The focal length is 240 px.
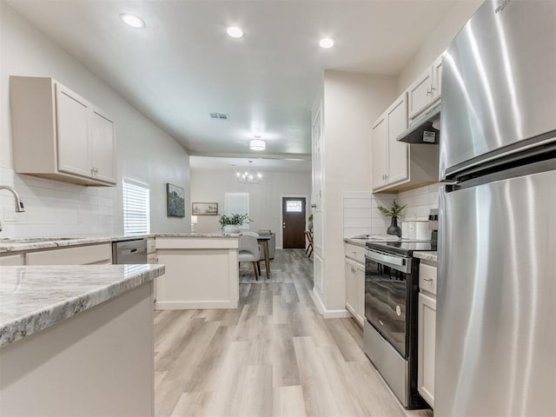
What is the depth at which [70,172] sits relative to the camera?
2174 millimetres

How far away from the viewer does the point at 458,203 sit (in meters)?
0.92

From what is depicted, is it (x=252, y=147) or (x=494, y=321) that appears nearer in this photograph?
(x=494, y=321)

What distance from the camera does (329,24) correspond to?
211 cm

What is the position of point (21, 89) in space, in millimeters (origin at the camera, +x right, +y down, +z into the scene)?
(-2080, -961, 1973)

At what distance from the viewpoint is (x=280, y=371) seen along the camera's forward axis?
170 centimetres

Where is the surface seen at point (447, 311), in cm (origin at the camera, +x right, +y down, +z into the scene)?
(68, 41, 98)

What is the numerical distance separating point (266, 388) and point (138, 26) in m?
3.03

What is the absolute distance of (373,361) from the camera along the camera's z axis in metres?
1.74

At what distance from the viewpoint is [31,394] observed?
0.42 metres

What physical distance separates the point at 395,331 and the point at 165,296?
99.7 inches

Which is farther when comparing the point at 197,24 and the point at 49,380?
the point at 197,24

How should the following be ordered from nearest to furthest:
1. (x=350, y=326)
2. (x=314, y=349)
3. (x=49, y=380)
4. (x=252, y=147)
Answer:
(x=49, y=380), (x=314, y=349), (x=350, y=326), (x=252, y=147)

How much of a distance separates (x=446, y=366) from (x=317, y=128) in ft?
9.46

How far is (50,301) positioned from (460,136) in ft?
4.28

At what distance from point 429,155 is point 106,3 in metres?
2.90

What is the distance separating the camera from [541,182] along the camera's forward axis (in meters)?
0.64

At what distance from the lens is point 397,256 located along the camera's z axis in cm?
146

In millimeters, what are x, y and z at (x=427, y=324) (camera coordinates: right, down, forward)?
(787, 609, 1279)

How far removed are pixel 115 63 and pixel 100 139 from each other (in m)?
0.87

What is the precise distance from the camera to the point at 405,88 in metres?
2.67

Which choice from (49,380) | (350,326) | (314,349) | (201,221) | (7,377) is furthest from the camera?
(201,221)
